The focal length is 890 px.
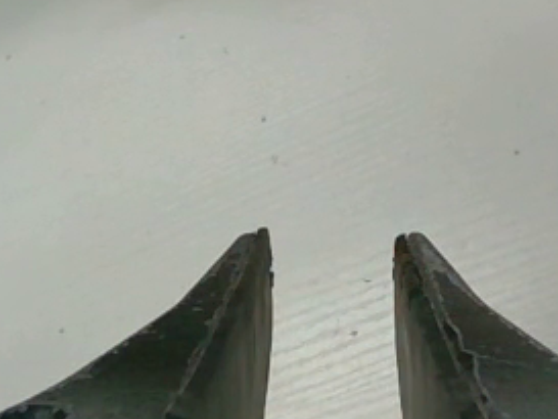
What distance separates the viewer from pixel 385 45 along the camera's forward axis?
1.244ft

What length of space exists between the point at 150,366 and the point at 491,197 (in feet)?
0.87

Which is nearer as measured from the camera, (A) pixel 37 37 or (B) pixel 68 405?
(B) pixel 68 405

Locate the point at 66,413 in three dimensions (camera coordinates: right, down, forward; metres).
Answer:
(-0.018, 0.017, 0.077)

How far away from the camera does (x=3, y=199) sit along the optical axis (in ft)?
1.38

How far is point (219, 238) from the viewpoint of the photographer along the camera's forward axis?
372 mm

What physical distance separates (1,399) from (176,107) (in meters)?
0.14

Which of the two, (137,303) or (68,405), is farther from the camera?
(137,303)

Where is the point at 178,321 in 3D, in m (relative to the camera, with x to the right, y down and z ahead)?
(-0.011, 0.013, 0.104)

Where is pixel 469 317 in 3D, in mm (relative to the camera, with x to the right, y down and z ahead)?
(22, 13, 103)

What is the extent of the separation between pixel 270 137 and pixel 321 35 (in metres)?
0.05

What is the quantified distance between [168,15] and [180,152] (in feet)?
0.26

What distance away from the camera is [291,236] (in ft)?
1.18

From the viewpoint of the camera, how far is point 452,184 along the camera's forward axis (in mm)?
343

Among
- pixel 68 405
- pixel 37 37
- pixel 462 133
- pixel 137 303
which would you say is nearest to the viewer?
pixel 68 405

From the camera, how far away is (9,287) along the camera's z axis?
1.309 feet

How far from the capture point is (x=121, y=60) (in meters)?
0.43

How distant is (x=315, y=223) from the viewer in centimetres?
35.8

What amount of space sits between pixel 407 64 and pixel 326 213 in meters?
0.07

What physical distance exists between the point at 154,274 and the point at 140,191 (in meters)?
0.04

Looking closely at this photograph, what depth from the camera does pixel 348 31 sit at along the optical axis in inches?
15.27

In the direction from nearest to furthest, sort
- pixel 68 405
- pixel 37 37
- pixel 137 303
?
pixel 68 405 < pixel 137 303 < pixel 37 37
